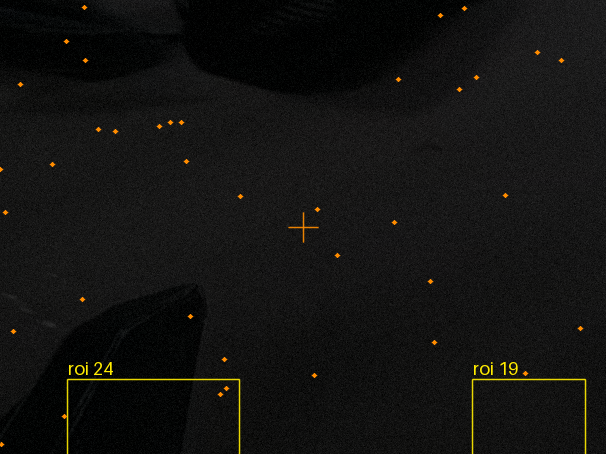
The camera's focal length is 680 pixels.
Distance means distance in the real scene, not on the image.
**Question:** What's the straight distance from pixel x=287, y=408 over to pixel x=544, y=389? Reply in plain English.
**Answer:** distance from pixel x=287, y=408 to pixel x=544, y=389 is roughly 2 inches

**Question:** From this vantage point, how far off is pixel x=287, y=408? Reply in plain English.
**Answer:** From where the picture was taken, pixel x=287, y=408 is about 5 inches away.

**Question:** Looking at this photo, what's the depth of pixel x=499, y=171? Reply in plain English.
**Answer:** The camera sees pixel x=499, y=171 at a depth of 8 inches.

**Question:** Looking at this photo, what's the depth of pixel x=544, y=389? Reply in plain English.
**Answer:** Relative to the camera, pixel x=544, y=389 sits at a depth of 5 inches.

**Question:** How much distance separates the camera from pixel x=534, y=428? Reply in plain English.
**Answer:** Pixel x=534, y=428 lies at roughly 5 inches from the camera.

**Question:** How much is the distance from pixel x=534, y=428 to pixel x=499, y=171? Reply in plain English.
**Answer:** As the crow flies, pixel x=534, y=428 to pixel x=499, y=171 is 4 inches.

